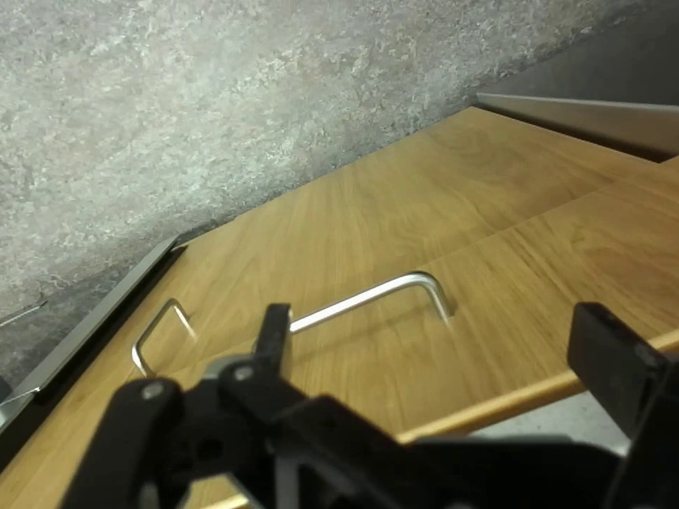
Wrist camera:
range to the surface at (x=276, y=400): 10.5cm
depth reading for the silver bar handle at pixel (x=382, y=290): 27.7cm
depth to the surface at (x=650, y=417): 9.4cm
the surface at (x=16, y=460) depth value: 40.0cm
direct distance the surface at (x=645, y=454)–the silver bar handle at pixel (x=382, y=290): 19.6cm
